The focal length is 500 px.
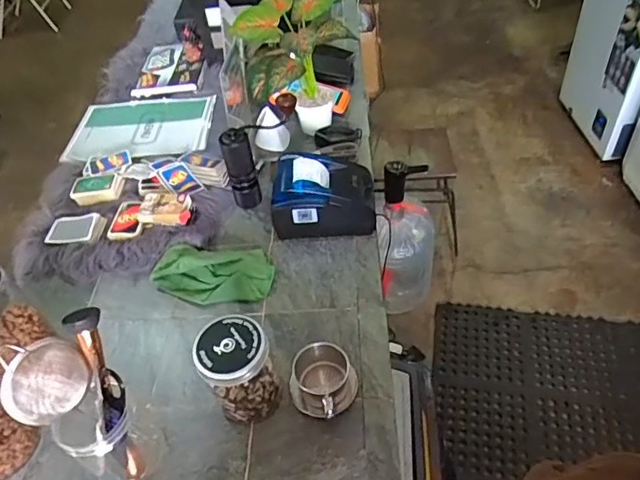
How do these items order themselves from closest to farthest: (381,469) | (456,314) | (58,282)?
(381,469) < (58,282) < (456,314)

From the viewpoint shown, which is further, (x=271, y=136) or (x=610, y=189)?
(x=610, y=189)

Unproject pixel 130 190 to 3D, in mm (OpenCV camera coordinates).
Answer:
(-382, -101, 1015)

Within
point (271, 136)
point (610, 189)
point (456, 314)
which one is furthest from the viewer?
point (610, 189)

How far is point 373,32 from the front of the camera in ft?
8.029

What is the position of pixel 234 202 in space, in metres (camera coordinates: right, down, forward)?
(-0.166, -0.072, 0.977)

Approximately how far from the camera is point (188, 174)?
39.73 inches

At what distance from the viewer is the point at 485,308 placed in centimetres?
197.5

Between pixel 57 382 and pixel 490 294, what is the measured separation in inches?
69.09

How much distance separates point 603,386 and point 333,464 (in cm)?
145.9

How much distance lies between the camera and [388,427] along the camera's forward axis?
2.193 ft

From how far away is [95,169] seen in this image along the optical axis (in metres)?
1.060

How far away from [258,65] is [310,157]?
0.249 m

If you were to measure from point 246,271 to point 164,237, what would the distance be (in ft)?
0.575

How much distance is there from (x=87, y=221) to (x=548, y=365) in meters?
1.567

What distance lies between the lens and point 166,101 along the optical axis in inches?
49.11

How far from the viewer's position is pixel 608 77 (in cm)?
242.5

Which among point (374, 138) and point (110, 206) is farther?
point (374, 138)

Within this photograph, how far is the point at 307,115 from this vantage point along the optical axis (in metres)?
1.100

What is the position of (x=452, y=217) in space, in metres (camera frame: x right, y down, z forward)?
(0.554, -0.095, 2.108)

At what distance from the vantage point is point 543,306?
1960 mm

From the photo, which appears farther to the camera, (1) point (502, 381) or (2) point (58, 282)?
(1) point (502, 381)

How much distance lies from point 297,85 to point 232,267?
1.545 feet
